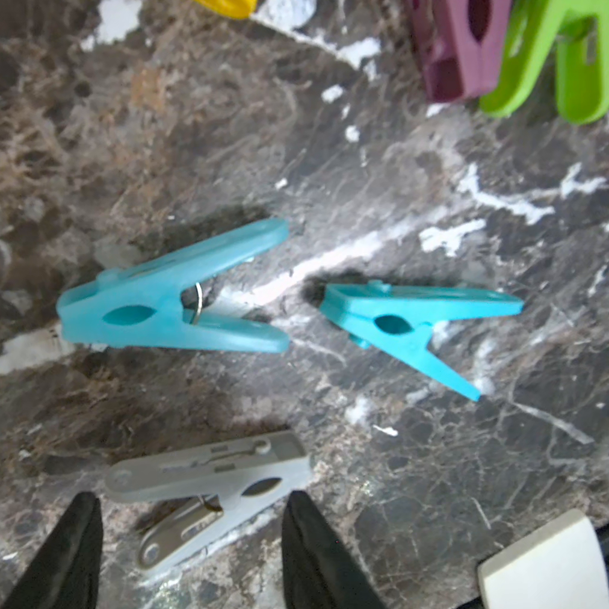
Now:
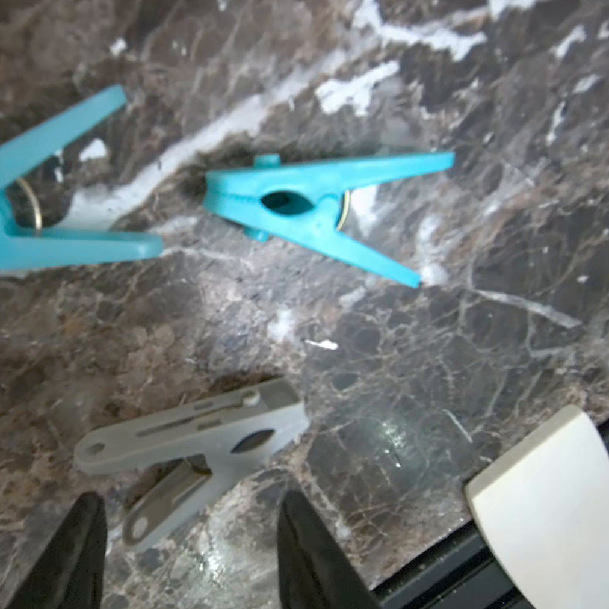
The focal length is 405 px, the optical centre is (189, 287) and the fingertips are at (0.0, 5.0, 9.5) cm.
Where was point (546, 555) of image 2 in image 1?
out of view
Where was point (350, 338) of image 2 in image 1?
[408, 428]
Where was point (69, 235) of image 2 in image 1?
[219, 324]
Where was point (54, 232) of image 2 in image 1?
[206, 318]
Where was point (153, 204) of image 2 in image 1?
[280, 302]
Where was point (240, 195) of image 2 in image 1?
[360, 315]
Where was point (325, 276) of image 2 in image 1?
[398, 376]
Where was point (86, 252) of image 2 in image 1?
[235, 343]
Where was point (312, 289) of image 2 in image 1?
[386, 385]
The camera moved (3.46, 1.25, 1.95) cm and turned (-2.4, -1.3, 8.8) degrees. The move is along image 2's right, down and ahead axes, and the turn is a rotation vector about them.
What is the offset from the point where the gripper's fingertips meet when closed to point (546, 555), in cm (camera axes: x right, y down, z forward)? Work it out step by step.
Match in image 1: out of view, so can't triangulate
Depth: about 14.4 cm
Right of the camera: about 12.8 cm
Down from the camera: about 8.9 cm
From the fingertips = (right, down, depth) - fingertips = (12.8, 8.9, 14.4) - (0.0, 5.0, 9.5) = (12.8, 3.9, 4.9) cm
Between the fingers? no
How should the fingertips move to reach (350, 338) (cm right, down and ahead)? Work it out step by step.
Match in image 1: (408, 428)
Lens distortion: small
With the camera's turn undone = (408, 428) rotated by (2.4, 1.3, -8.8) degrees = (435, 375)
Shift in x = 435 - 350 = 85 px
Pixels from centre = 435 - 189 = 246 px
Depth = (focal length * move right - pixels from centre * move ahead) / shift = (405 * 3.46 - 246 * 1.95) / 85 = (1401.3 - 479.7) / 85 = 921.6 / 85 = 10.8 cm
Right of the camera = (x - centre x) * depth / focal length = (350 - 189) * 10.8 / 405 = 4.3 cm
Down from the camera = (y - centre y) * depth / focal length = (338 - 287) * 10.8 / 405 = 1.4 cm
From the fingertips = (right, down, depth) - fingertips = (4.3, 1.4, 10.8) - (0.0, 5.0, 9.5) = (4.3, -3.6, 1.3) cm
Between the fingers? no
